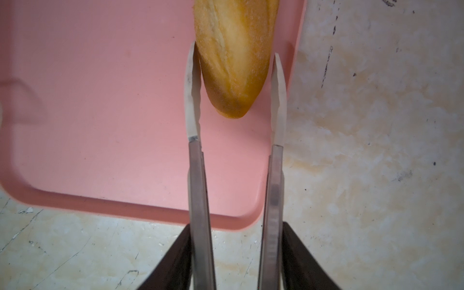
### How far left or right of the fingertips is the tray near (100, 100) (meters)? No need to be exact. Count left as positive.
0.13

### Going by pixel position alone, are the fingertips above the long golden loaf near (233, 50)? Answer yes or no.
no

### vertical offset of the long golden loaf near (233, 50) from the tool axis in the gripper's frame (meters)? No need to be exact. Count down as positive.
-0.09

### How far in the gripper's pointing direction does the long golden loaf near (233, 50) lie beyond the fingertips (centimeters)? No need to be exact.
5

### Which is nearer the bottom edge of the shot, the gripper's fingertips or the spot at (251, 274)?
the spot at (251, 274)

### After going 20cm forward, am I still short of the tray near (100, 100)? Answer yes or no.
no

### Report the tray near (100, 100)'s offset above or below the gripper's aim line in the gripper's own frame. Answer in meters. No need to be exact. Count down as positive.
-0.05

